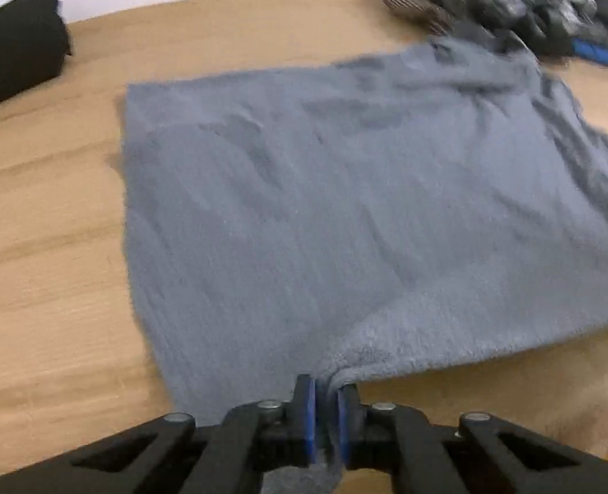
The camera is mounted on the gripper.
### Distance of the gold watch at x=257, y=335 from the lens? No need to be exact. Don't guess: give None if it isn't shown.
None

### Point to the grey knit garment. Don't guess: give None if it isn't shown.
x=360, y=195

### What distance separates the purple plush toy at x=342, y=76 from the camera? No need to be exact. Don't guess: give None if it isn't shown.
None

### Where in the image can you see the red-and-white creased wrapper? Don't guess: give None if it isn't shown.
None

